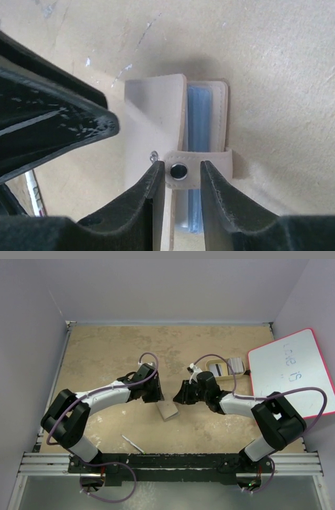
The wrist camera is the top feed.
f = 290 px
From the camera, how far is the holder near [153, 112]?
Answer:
18.5 centimetres
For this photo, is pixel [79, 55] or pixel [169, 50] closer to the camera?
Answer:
Pixel [169, 50]
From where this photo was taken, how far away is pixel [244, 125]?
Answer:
17.0 centimetres
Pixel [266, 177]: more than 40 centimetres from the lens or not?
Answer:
No
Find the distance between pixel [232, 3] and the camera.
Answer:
17.0 centimetres
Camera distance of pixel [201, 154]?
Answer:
15.9 centimetres
